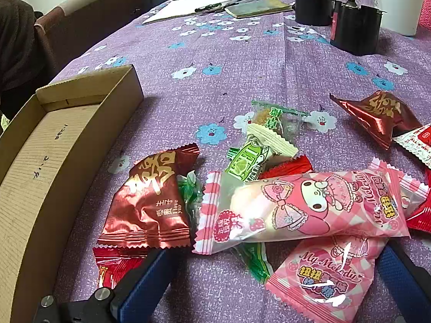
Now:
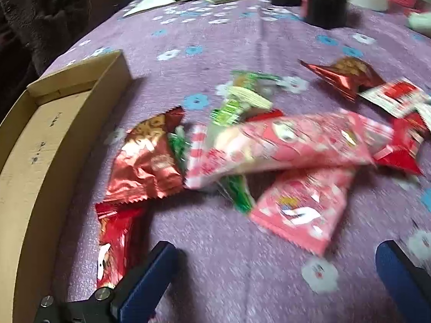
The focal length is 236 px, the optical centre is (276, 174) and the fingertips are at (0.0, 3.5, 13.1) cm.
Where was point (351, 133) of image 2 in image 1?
[388, 197]
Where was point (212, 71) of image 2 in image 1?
[231, 98]
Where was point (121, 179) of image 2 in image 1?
[120, 219]
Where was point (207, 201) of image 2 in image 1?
[217, 259]
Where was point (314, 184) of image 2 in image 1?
[342, 255]
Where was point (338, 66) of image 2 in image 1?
[370, 103]
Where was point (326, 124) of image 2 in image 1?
[361, 186]
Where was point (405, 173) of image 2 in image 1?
out of view
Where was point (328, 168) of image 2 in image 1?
[359, 238]
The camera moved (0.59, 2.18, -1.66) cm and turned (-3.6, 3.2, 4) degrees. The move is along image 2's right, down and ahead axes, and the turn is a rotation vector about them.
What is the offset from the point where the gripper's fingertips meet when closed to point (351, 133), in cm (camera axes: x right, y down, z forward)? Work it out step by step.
In image 1: (388, 197)
Lens distortion: significant, but it mostly cancels in the depth
With the camera's turn undone = (388, 197) rotated by (3.6, -3.2, -4) degrees = (373, 175)
Disparity in y = 175 − 133 = 42 px
Pixels from centre = 175 − 174 = 1 px
Depth = (focal length × move down − pixels from centre × move ahead) ÷ disparity = (236 × 2.18 − 1 × (-1.66)) ÷ 42 = (514.48 − (-1.66)) ÷ 42 = 516.14 ÷ 42 = 12.3 cm
Right of the camera ≈ 4.1 cm
Down from the camera ≈ -2.3 cm
From the fingertips = (right, down, depth) − fingertips = (4.1, -2.3, 12.3) − (0.0, 3.5, 13.1) = (4.1, -5.8, -0.8) cm
Between the fingers? no
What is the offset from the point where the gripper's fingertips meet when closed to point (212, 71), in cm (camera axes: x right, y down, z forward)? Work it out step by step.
In image 1: (231, 98)
Lens distortion: too large to triangulate
Depth by eye ≈ 19.2 cm
Right of the camera ≈ -5.7 cm
Down from the camera ≈ -9.2 cm
From the fingertips = (right, down, depth) − fingertips = (-5.7, -9.2, 19.2) − (0.0, 3.5, 13.1) = (-5.7, -12.7, 6.1) cm
Between the fingers? no
